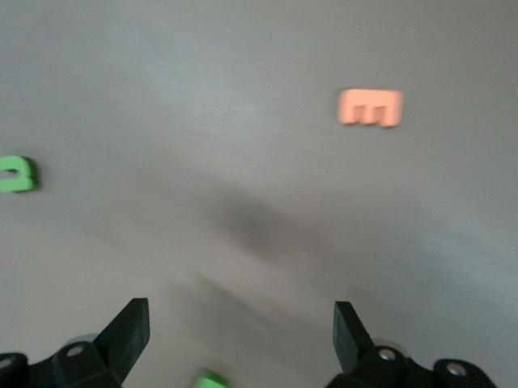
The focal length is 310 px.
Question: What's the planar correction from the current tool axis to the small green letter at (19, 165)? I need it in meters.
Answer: Left by 0.157 meters, up by 0.080 meters.

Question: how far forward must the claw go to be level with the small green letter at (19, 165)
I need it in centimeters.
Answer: About 5.7 centimeters.

